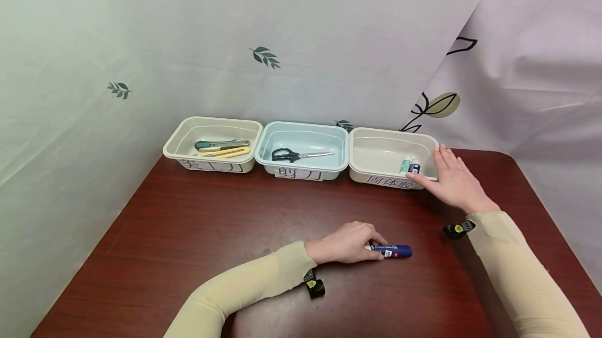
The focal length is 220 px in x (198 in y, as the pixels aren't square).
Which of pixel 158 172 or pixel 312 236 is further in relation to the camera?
pixel 158 172

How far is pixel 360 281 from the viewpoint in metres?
0.42

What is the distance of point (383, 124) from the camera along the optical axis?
1.928 ft

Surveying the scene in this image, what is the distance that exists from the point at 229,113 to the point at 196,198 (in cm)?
27.2

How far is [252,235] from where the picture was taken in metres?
0.47

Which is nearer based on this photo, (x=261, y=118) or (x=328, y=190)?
(x=328, y=190)

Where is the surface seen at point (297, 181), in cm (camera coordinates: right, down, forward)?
(-2.1, 3.6, 56.6)

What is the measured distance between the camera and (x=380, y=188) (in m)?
0.55

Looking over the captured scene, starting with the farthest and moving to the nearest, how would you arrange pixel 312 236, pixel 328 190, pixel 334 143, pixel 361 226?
pixel 334 143 > pixel 328 190 > pixel 312 236 > pixel 361 226

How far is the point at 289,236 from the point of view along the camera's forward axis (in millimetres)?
476

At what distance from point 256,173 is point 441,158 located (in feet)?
1.49

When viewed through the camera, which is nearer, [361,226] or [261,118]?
[361,226]

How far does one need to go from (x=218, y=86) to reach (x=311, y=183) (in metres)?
0.36

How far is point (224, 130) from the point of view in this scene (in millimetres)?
636

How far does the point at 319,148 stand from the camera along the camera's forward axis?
616mm

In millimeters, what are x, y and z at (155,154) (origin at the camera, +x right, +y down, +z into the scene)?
(-405, -46, 582)

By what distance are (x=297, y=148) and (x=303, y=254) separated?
0.34m

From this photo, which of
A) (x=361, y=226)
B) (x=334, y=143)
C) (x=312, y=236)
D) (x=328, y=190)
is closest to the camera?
(x=361, y=226)

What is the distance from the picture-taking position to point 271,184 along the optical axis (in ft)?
1.84

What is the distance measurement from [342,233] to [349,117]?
347mm

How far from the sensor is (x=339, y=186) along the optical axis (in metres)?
0.56

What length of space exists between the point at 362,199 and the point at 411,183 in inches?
4.96

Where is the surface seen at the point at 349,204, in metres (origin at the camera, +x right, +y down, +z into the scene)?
(0.106, 0.093, 0.523)
